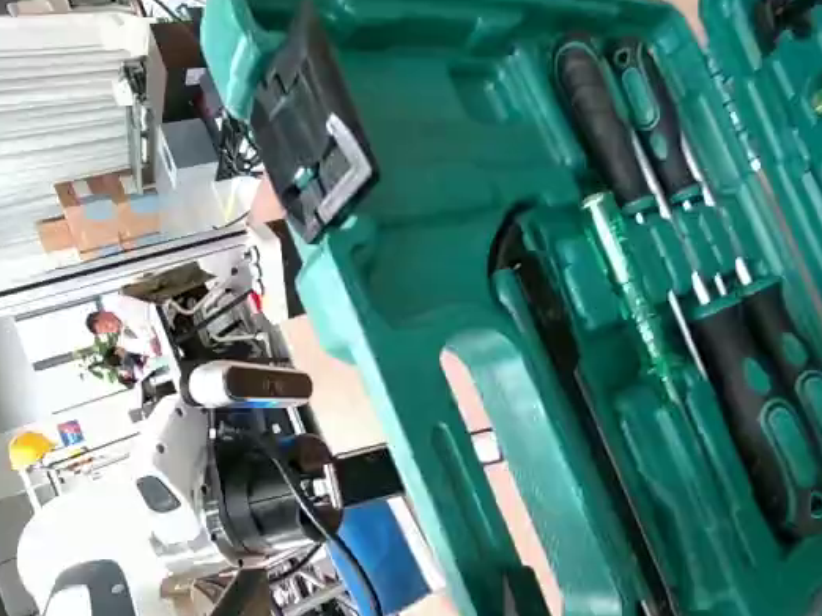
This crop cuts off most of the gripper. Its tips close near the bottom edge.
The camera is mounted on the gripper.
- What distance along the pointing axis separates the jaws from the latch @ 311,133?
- 0.013 m
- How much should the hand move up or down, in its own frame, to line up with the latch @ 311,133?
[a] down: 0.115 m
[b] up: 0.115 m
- b
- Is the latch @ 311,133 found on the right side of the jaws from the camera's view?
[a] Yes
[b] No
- b
